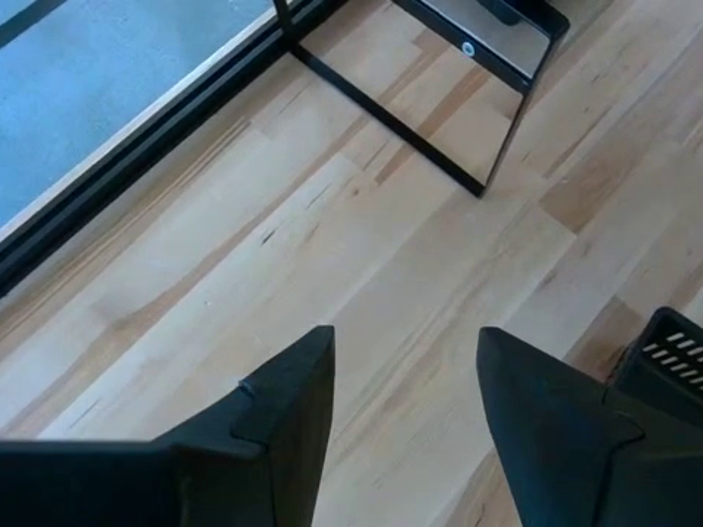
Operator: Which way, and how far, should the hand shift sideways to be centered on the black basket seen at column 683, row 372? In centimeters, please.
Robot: right 19.1cm
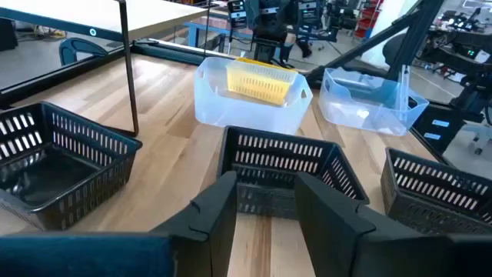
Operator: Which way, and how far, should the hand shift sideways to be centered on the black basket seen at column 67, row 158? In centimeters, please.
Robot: left 23.1cm
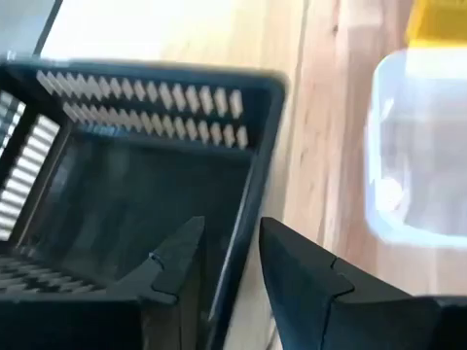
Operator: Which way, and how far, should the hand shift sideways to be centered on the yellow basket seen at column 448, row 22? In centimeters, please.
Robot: right 23.4cm
